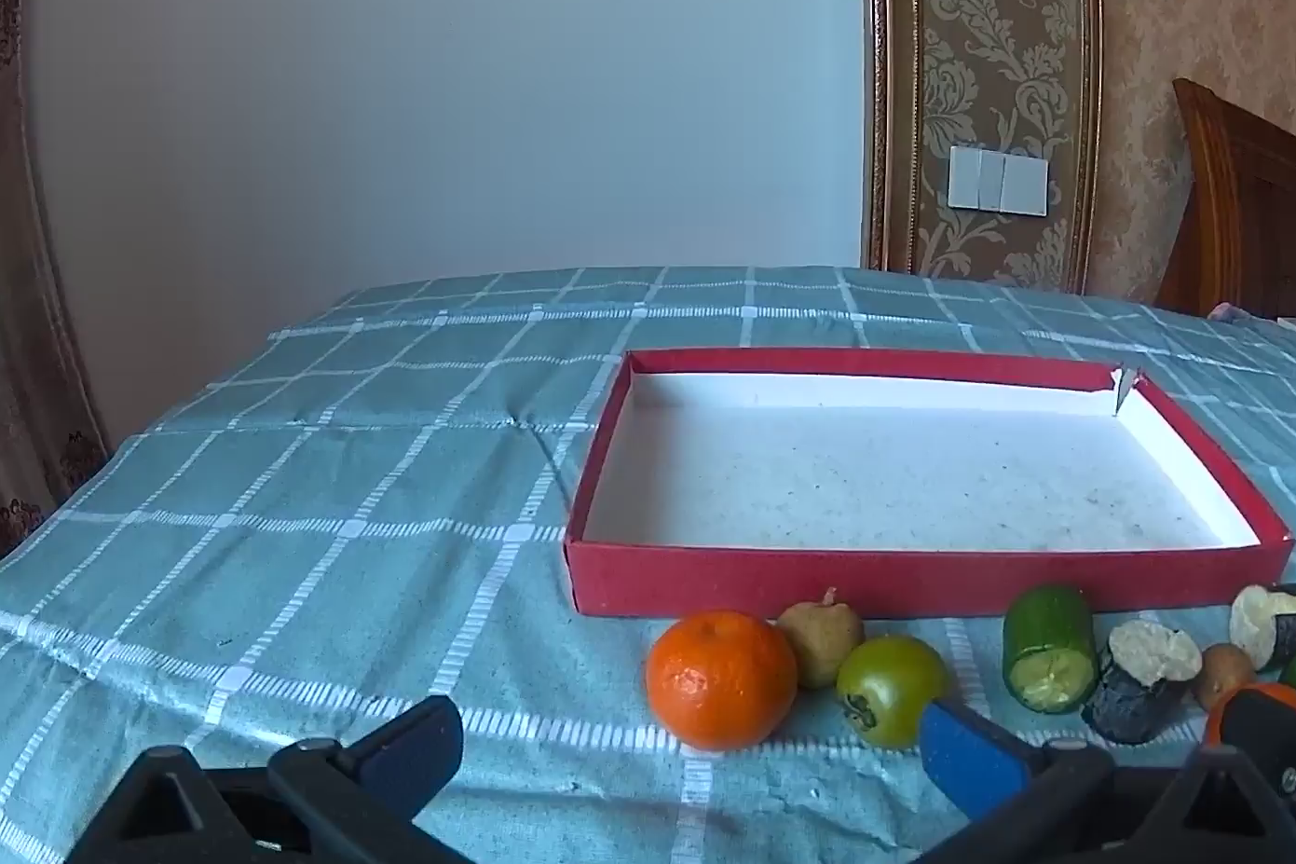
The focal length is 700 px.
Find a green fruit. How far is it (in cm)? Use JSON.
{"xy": [892, 677], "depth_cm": 18.9}
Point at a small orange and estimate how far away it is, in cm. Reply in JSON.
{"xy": [721, 673], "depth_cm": 18.7}
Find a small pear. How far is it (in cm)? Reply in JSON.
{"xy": [825, 631], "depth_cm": 21.1}
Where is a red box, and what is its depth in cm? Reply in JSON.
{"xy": [902, 475], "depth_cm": 32.8}
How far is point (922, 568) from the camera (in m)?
0.23
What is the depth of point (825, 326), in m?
0.53
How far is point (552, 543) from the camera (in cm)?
29.5
